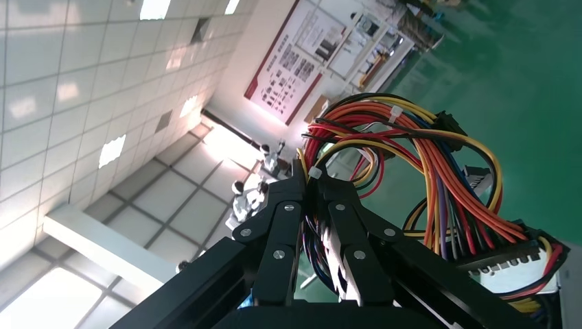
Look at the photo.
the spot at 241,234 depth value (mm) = 105
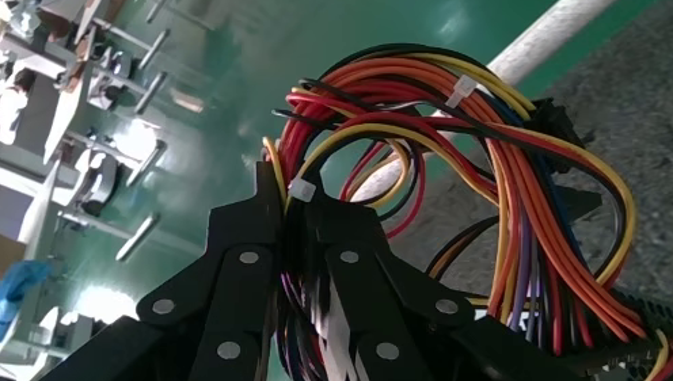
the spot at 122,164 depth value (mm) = 4412
